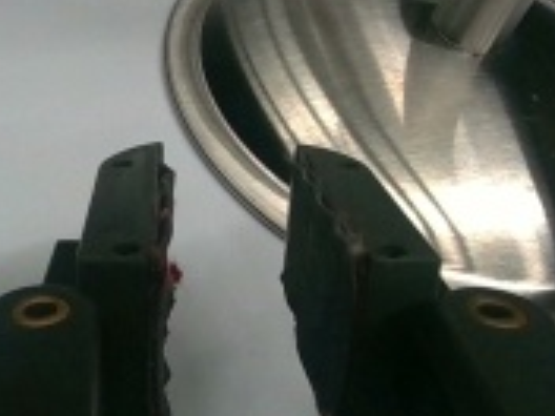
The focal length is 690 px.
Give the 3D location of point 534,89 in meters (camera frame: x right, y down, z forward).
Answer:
(0.066, -0.031, 0.193)

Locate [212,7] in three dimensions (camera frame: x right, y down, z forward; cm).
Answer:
(-1.8, -5.5, 18.7)

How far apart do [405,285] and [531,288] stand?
87 mm

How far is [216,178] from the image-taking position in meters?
0.154

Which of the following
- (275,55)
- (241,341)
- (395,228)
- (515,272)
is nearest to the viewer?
(395,228)

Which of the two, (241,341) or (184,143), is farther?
(184,143)

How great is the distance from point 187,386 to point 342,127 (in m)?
0.076

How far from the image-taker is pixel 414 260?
7.8 cm

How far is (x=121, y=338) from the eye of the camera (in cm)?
7.5

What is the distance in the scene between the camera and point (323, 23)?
19.4 cm

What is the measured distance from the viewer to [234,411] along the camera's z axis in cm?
12.1

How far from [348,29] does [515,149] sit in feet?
0.178

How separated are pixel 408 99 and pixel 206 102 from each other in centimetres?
5.2

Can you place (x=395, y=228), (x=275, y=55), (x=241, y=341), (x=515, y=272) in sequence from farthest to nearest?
(x=275, y=55), (x=515, y=272), (x=241, y=341), (x=395, y=228)

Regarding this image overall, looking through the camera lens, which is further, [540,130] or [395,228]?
[540,130]

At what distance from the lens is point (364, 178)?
96 millimetres

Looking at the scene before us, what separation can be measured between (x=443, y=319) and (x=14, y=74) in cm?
12.4

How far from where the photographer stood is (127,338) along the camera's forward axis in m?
0.075

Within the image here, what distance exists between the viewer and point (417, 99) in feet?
0.589

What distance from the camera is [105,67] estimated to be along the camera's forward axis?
0.550ft

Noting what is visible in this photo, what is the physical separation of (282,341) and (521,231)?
0.065 meters

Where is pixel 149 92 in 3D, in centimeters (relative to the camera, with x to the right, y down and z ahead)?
(-3.2, -2.9, 16.6)

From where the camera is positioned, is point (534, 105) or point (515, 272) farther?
point (534, 105)
